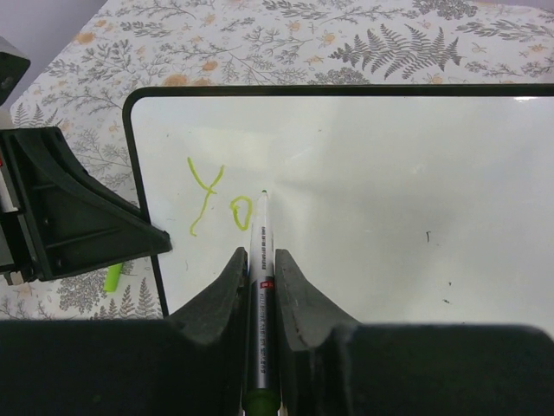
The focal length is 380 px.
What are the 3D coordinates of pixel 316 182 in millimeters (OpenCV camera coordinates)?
(22, -14, 209)

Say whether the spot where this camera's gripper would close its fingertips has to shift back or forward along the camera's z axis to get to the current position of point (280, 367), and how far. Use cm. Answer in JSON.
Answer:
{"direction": "back", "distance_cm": 5.5}

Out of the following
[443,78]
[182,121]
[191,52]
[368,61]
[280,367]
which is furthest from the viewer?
[191,52]

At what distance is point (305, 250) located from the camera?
0.755 feet

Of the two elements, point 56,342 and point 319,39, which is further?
point 319,39

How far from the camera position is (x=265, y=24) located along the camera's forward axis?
54.2cm

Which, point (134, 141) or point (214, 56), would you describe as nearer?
point (134, 141)

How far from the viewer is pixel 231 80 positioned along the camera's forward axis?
0.50m

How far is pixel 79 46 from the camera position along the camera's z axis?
598mm

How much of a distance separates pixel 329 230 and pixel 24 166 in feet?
0.65

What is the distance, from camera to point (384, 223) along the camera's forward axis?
0.678 ft

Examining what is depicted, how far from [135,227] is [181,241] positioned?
34 millimetres

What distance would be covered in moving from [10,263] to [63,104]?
0.38 m

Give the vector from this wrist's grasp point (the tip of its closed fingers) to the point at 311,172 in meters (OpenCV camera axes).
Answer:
(0.024, -0.040, 0.058)

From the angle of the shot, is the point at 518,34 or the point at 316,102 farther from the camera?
the point at 518,34

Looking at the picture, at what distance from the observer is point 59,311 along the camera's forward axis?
0.38 m

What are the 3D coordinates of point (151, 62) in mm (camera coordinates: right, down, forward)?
(-186, -213, 545)

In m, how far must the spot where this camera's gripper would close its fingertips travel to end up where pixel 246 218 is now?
0.09

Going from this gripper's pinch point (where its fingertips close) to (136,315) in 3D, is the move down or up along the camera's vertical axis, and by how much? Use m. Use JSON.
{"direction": "down", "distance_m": 0.085}

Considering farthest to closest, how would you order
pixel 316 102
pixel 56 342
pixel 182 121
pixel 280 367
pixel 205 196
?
pixel 205 196 → pixel 182 121 → pixel 316 102 → pixel 280 367 → pixel 56 342

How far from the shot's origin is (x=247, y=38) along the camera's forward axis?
0.54 m

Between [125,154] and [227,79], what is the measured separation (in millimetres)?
166

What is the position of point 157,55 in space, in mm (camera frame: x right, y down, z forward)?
(-178, -227, 552)

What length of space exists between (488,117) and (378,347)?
176 millimetres

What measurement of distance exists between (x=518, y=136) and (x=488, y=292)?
0.08 meters

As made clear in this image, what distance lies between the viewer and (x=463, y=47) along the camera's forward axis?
460 mm

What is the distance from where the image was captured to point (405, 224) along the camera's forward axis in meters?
0.20
